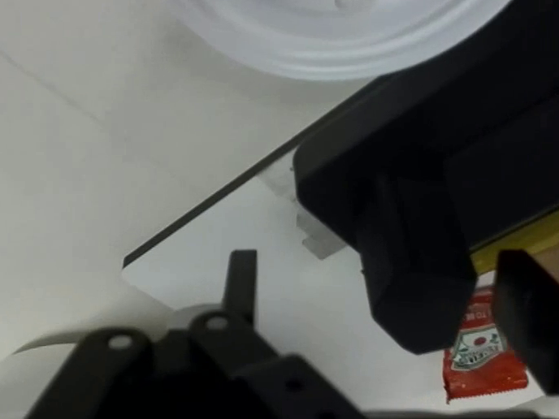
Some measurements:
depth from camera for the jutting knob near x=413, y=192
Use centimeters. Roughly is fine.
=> 16 cm.
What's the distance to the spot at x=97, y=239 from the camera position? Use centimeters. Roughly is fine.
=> 21 cm.
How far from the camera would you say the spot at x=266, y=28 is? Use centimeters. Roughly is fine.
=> 14 cm.
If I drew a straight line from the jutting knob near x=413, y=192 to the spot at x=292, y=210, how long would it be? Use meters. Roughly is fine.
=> 0.06 m.
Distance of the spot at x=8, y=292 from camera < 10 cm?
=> No.
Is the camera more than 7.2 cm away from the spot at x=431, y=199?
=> Yes.
